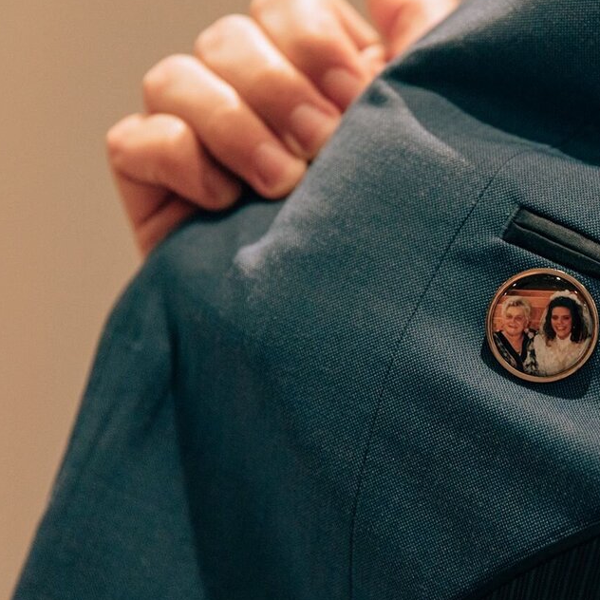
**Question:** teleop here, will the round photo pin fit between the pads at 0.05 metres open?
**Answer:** Yes.

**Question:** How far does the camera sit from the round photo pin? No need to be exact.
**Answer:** ~0.32 metres.

